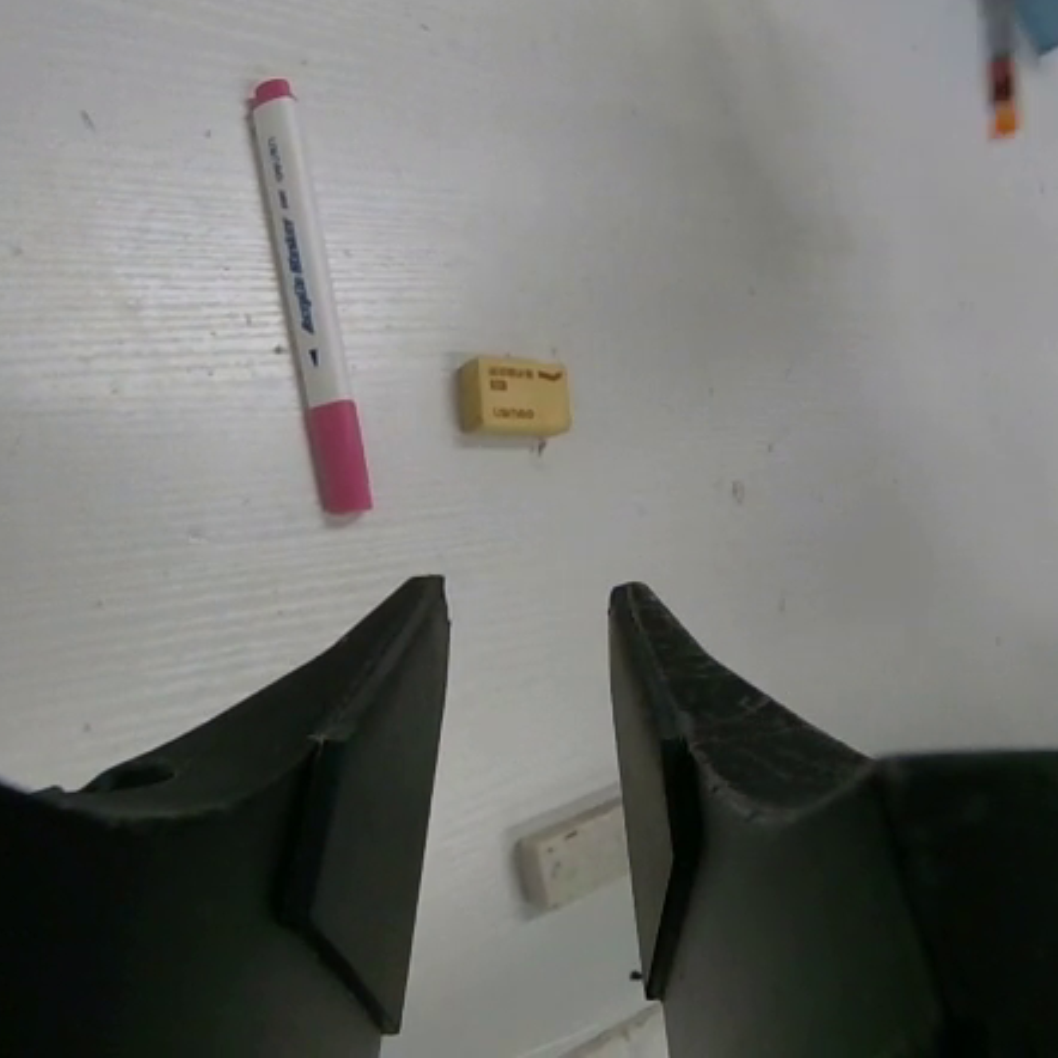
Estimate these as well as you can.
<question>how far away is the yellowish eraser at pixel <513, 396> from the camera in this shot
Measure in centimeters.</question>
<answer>28.4 centimeters</answer>
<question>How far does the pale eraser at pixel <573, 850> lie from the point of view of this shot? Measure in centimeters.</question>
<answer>28.3 centimeters</answer>
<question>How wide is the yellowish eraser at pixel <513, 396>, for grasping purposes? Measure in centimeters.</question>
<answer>2.4 centimeters</answer>
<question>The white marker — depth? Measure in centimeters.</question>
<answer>25.5 centimeters</answer>
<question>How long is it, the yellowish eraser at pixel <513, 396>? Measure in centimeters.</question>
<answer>3.6 centimeters</answer>
